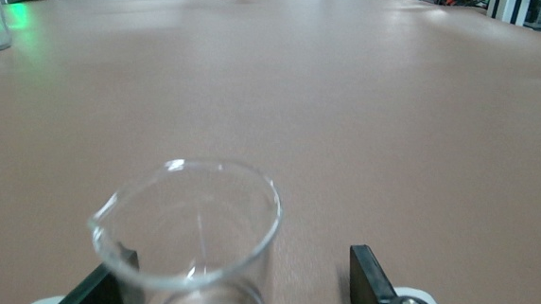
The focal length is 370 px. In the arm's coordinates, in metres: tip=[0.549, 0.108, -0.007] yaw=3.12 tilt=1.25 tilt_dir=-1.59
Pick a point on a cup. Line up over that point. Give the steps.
Cup: pixel (183, 235)
Spot straight below the gripper: (242, 251)
Error right in the picture ≈ -0.029 m
Error up in the picture ≈ 0.010 m
Picture right, in the arm's axes = (cos(yaw), sin(yaw)) = (cos(3.12), sin(3.12)) = (-1.000, 0.022)
Picture up, in the arm's axes = (-sin(yaw), cos(yaw)) = (-0.022, -1.000)
Move = error right × picture right + error up × picture up = -0.029 × (-1.000, 0.022) + 0.010 × (-0.022, -1.000) = (0.029, -0.011) m
New position = tip + move = (0.549, 0.108) + (0.029, -0.011) = (0.578, 0.097) m
Length of the move = √(0.029² + (-0.011)²) = 0.031 m
Already lined up (within 0.02 m)? 0.031 ≥ 0.02, so no
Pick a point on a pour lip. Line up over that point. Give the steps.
Pour lip: pixel (125, 275)
Spot straight below the gripper: (242, 251)
Error right in the picture ≈ -0.043 m
Error up in the picture ≈ -0.024 m
Picture right, in the arm's axes = (cos(yaw), sin(yaw)) = (cos(3.12), sin(3.12)) = (-1.000, 0.022)
Picture up, in the arm's axes = (-sin(yaw), cos(yaw)) = (-0.022, -1.000)
Move = error right × picture right + error up × picture up = -0.043 × (-1.000, 0.022) + (-0.024) × (-0.022, -1.000) = (0.044, 0.023) m
New position = tip + move = (0.549, 0.108) + (0.044, 0.023) = (0.593, 0.131) m
Length of the move = √(0.044² + 0.023²) = 0.050 m
Already lined up (within 0.02 m)? 0.050 ≥ 0.02, so no
